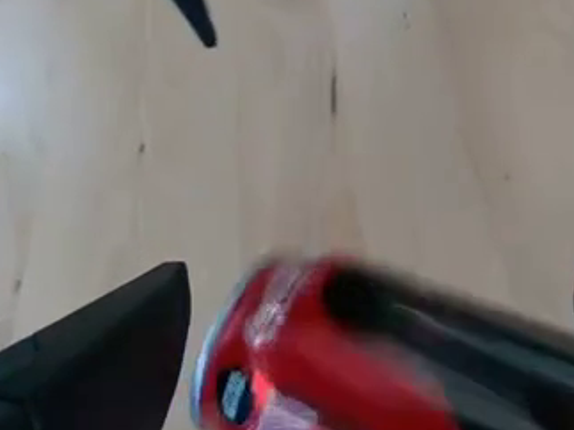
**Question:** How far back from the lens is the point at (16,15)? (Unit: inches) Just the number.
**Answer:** 13.2

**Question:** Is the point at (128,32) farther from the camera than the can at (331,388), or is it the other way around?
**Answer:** point at (128,32)

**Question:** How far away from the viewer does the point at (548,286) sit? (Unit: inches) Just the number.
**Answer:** 7.6

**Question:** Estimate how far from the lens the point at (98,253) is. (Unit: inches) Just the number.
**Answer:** 9.6

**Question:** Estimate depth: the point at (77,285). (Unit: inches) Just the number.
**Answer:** 9.5

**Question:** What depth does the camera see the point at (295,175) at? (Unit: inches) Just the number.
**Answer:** 9.4

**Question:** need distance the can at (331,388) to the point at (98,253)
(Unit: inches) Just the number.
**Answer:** 5.7

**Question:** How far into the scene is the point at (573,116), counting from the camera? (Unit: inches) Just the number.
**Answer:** 8.6

